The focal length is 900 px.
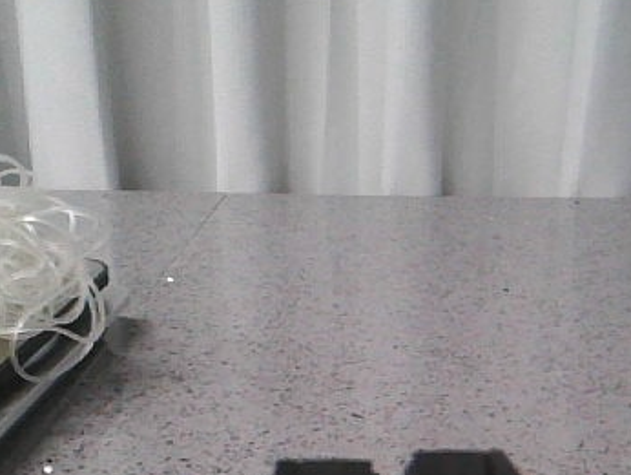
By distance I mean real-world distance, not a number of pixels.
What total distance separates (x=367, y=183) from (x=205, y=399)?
1.221 ft

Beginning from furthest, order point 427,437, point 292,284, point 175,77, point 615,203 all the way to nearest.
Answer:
point 175,77 → point 615,203 → point 292,284 → point 427,437

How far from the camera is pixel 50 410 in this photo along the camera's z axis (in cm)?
38.7

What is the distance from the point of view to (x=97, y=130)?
2.436 feet

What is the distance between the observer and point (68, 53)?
0.725 m

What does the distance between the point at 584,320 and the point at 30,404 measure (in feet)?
0.928

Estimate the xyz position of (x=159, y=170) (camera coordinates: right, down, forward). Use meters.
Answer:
(-0.131, -0.056, 0.774)

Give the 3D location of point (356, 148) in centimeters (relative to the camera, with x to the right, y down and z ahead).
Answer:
(3.4, -7.2, 73.9)

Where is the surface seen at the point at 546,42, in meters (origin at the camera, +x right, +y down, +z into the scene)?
(0.178, -0.150, 0.693)

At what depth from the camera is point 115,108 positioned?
750mm

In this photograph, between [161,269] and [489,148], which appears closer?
[161,269]

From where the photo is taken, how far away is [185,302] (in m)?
0.507

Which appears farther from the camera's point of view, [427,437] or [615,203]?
[615,203]

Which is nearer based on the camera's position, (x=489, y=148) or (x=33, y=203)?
(x=33, y=203)

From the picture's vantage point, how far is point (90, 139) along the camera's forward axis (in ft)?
2.444

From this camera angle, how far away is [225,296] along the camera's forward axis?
51.6 centimetres

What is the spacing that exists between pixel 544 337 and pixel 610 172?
0.293 meters

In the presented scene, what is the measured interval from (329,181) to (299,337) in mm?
304

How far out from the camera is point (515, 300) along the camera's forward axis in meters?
0.505

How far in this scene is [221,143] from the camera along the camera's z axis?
0.739m

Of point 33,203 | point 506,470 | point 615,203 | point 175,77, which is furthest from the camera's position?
point 175,77

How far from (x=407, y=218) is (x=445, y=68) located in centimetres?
13.1

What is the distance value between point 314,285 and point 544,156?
27.9 cm
